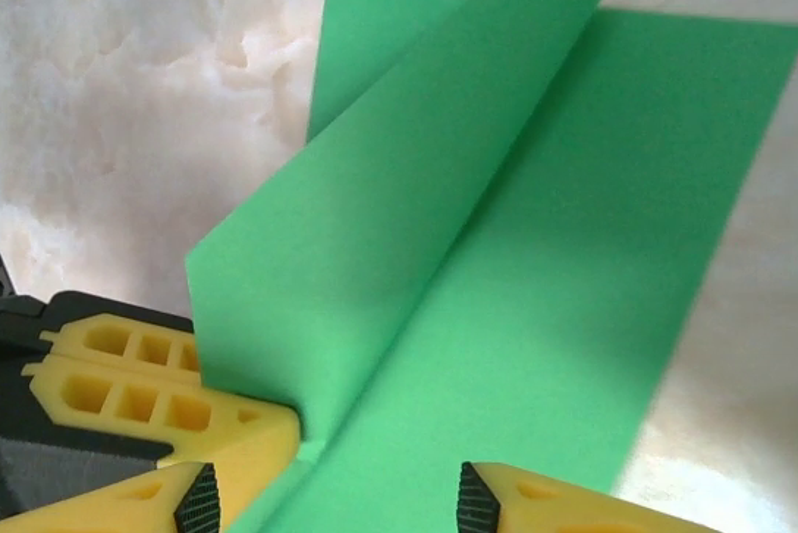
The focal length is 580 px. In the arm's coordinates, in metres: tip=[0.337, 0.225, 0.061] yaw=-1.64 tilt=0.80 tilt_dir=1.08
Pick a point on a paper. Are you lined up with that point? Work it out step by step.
Paper: at (520, 354)
Spot straight below the gripper: (488, 404)
Offset right in the image: about 0.007 m
Offset up in the image: about 0.014 m
Image right, in the arm's axes = (cos(yaw), sin(yaw)) = (cos(-1.64), sin(-1.64)) = (-0.069, -0.998)
Image up, in the arm's axes = (-sin(yaw), cos(yaw)) = (0.998, -0.069)
Move = offset right * image right + offset up * image up = 0.007 * (-0.069, -0.998) + 0.014 * (0.998, -0.069) = (0.013, -0.008) m
Goal = tip + move = (0.337, 0.225) + (0.013, -0.008) = (0.350, 0.217) m
Distance to move = sqrt(0.013^2 + (-0.008)^2) = 0.015 m
Lined up (within 0.02 m)? 0.015 < 0.02, so yes
